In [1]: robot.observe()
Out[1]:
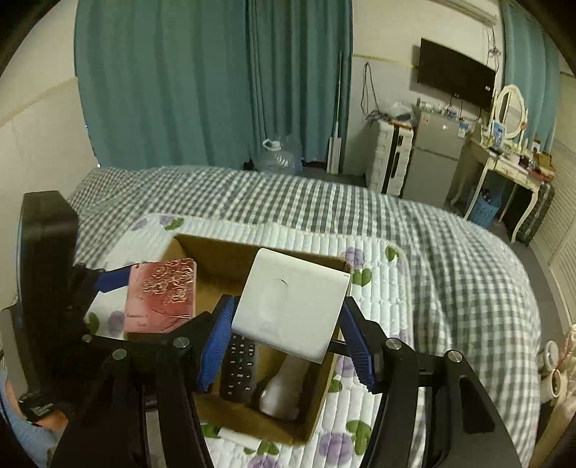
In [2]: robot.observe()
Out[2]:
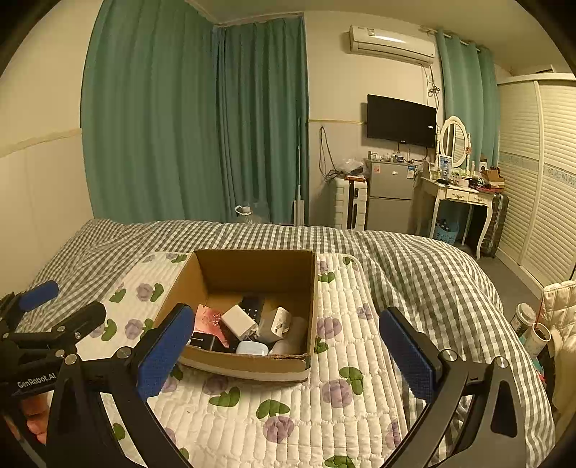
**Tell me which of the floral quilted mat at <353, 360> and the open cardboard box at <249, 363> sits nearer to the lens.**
the open cardboard box

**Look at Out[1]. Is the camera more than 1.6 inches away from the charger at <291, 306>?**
yes

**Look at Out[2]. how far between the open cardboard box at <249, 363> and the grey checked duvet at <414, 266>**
about 13.0 inches

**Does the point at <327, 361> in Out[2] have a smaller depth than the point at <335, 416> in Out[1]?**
no

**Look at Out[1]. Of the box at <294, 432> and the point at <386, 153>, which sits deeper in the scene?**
the point at <386, 153>

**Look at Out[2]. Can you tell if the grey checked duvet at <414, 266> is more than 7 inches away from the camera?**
yes

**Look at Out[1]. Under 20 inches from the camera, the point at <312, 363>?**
yes

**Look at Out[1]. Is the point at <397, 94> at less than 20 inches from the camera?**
no

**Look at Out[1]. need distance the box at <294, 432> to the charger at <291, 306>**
about 6.8 inches

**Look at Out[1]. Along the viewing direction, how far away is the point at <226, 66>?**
about 50.0 inches

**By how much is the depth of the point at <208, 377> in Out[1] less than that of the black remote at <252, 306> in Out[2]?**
12.4 inches

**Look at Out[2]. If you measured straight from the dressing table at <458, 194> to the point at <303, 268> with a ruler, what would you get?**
about 71.9 inches

